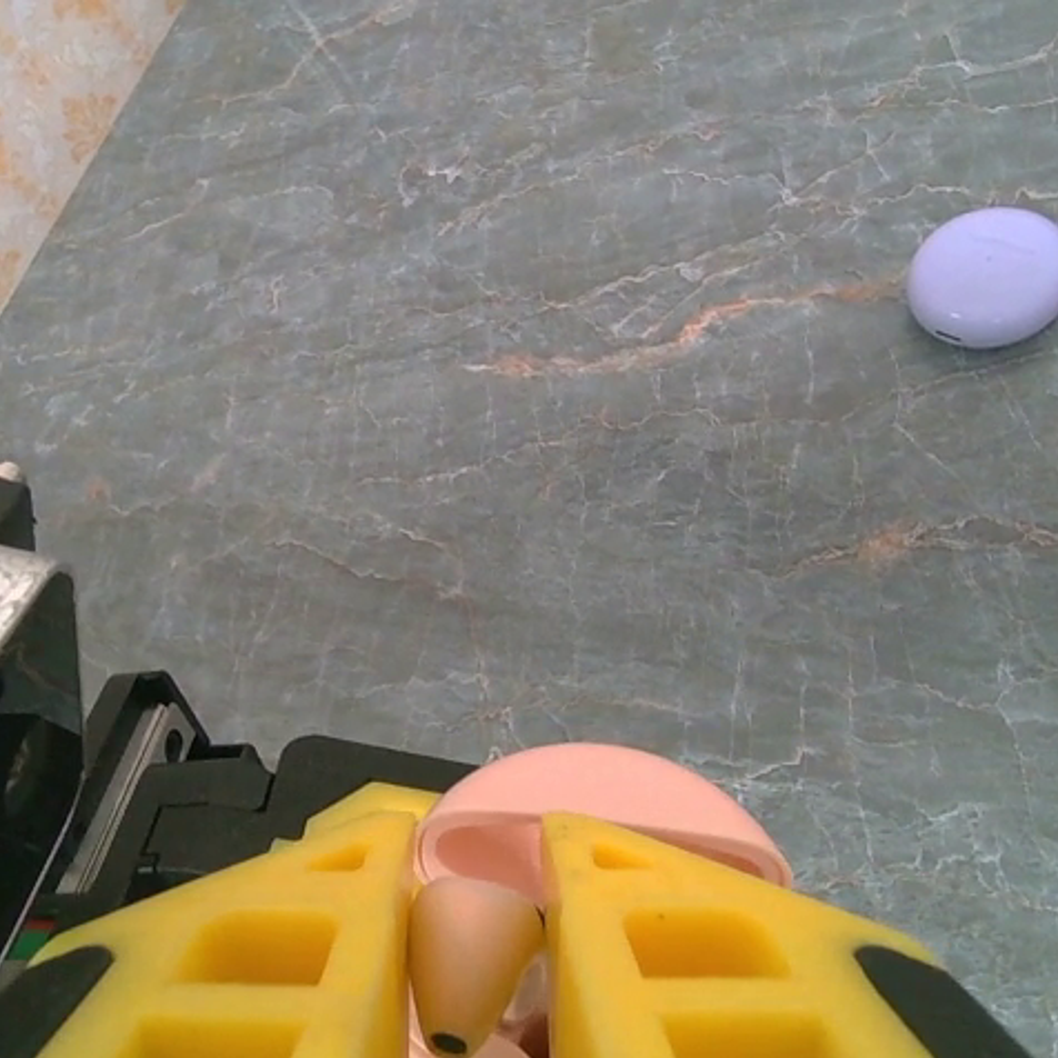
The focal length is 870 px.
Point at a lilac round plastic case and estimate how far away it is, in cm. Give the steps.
Position in the image: (992, 276)
Endpoints: (992, 207), (992, 347)
Apparent size = 347 - 207 = 140 px
Real size: about 4.9 cm
Depth = focal length * real size / apparent size = 870 * 4.9 / 140 = 30.4 cm
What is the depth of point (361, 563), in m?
0.37
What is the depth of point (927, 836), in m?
0.25
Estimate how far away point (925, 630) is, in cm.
27.2
